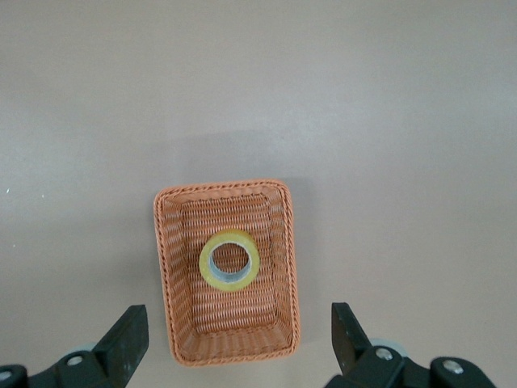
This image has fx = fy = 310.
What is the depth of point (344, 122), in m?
0.605
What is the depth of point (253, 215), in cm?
61.3
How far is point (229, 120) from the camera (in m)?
0.597
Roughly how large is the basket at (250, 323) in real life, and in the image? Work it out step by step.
True size ≈ 32.7 cm
Opposite edges: (220, 183), (235, 361)
Size in pixels = √((235 - 220)² + (361 - 183)²) = 179 px
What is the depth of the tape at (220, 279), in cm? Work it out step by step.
True size ≈ 11.4 cm
Opposite edges: (229, 229), (229, 290)
Size in pixels = 290 - 229 = 61 px
Depth = focal length · true size / size in pixels = 310 · 11.4 / 61 = 57.9 cm
